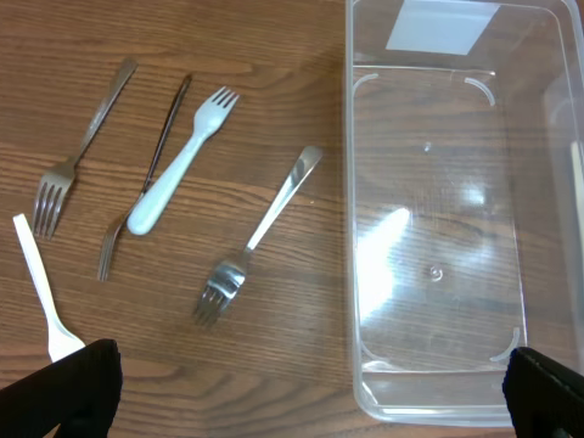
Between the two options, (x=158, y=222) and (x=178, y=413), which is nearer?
(x=178, y=413)

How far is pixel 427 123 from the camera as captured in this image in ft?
1.24

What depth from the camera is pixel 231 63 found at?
0.39 metres

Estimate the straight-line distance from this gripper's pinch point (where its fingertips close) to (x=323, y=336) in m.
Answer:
0.25

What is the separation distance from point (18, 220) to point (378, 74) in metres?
0.35

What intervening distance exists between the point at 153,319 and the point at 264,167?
16.2 cm

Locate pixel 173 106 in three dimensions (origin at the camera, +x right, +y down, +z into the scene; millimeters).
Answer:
(-110, -105, 375)

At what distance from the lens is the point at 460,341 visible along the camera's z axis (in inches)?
13.14

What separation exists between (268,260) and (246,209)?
0.05 m

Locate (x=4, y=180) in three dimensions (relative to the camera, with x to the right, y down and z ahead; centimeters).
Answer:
(-25.1, -3.3, 35.8)

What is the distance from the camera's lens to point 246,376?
0.33 m

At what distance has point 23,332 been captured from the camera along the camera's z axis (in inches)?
12.98

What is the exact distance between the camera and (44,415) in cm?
7.2

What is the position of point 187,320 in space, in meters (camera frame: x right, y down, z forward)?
(-0.086, 0.085, 0.334)

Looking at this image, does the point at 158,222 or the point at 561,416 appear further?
the point at 158,222

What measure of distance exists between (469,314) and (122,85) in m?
0.38

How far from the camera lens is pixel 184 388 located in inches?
12.68

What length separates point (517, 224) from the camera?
1.175 ft

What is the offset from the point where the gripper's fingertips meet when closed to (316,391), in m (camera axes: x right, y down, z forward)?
(0.016, 0.108, 0.228)

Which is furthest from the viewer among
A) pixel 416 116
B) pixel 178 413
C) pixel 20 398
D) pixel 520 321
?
pixel 416 116

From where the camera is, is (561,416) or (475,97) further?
(475,97)

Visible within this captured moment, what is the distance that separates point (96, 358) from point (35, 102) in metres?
0.37

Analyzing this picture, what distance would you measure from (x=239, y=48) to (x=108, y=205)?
0.19 meters

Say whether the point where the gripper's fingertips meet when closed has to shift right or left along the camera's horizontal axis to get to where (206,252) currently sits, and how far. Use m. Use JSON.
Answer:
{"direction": "left", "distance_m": 0.078}

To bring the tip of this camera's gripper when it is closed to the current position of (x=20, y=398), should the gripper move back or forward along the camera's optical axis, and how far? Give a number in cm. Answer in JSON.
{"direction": "back", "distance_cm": 2.7}

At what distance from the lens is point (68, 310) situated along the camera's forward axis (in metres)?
0.33

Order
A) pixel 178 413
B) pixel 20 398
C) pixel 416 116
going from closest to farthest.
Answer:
pixel 20 398
pixel 178 413
pixel 416 116
